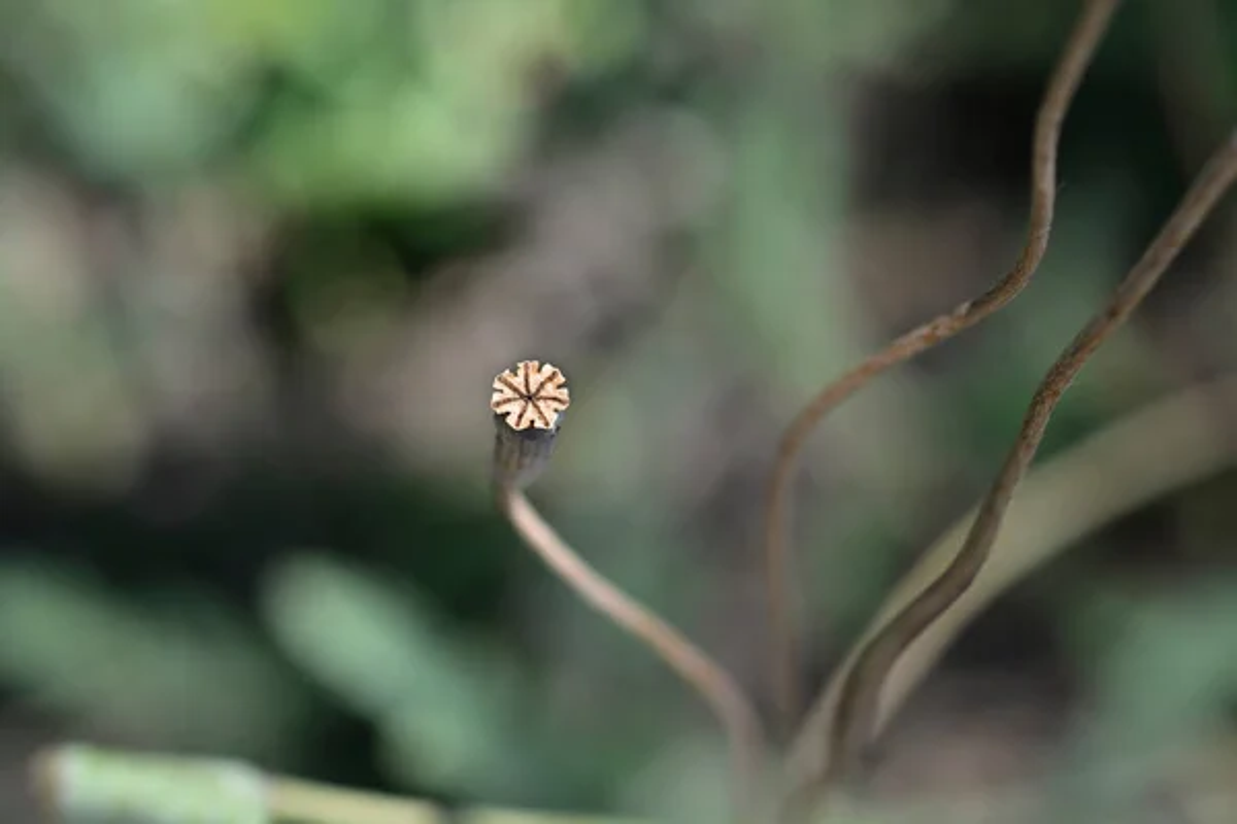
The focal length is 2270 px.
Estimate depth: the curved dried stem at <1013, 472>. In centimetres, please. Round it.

About 16 cm.

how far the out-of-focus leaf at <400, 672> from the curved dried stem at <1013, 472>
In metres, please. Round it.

About 0.13 m.

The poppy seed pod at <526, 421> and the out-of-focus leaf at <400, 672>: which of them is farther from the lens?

The out-of-focus leaf.

